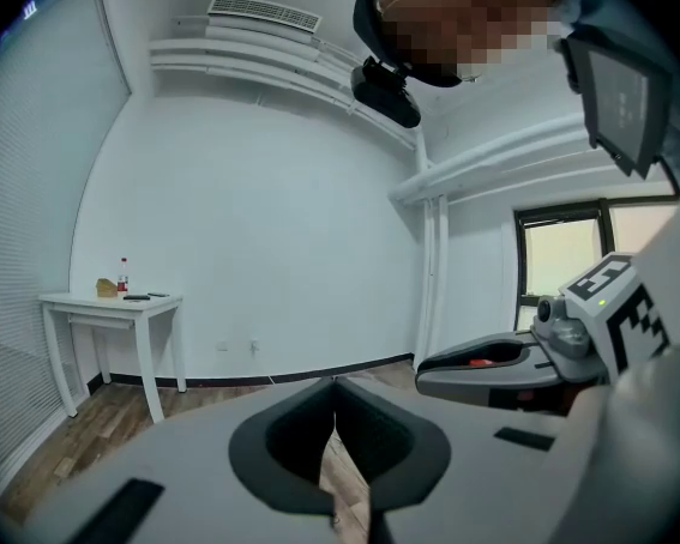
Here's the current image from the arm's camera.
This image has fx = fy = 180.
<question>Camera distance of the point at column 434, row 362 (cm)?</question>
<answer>14.6 cm</answer>
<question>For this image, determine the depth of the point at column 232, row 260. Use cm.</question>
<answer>125.5 cm</answer>
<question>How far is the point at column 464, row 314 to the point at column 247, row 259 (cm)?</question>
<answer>210.7 cm</answer>
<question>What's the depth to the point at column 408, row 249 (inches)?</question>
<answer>85.1 in</answer>
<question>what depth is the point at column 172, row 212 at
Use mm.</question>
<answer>1022 mm</answer>
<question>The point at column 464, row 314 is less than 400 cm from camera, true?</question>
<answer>yes</answer>
